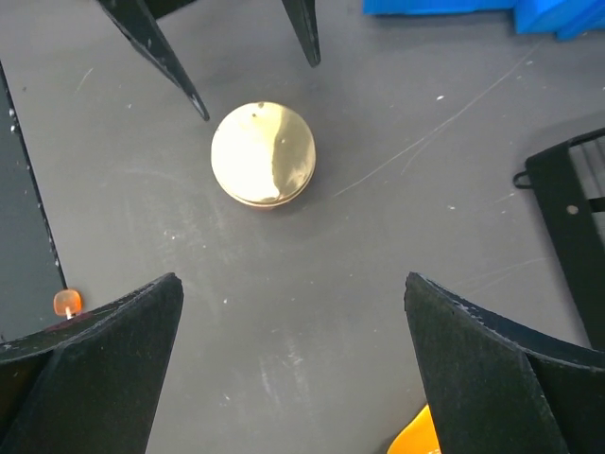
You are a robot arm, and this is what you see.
Compared with the fingertips, the yellow scoop at (x=417, y=439) sits off to the side by 11.0 centimetres right.
Compared with the jaws, the gold lid is off to the left.
The gripper's remaining advance to be level with the gold lid is 15.9 centimetres.
The camera depth at the yellow scoop at (x=417, y=439) is 34.0 centimetres.
